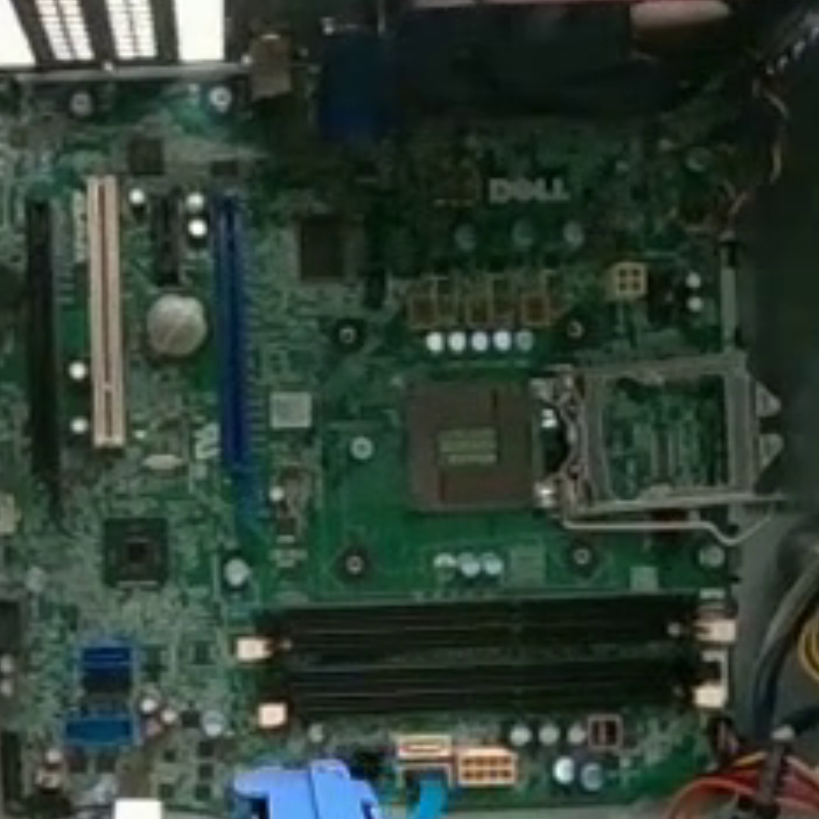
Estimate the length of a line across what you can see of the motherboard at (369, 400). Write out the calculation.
Physical size ≈ 21.1 cm
Opposite edges: (363, 136), (379, 783)
Size in pixels = √((379 - 363)² + (783 - 136)²) = 647 px
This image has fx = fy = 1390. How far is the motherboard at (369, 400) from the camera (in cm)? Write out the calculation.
Depth = focal length · physical size / size in pixels = 1390 · 21.1 / 647 = 45.3 cm
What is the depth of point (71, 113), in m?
0.452
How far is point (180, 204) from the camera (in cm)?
45.3
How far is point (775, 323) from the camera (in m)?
0.433
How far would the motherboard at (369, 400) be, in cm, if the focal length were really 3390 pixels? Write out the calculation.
Depth = focal length · physical size / size in pixels = 3390 · 21.1 / 647 = 110.6 cm
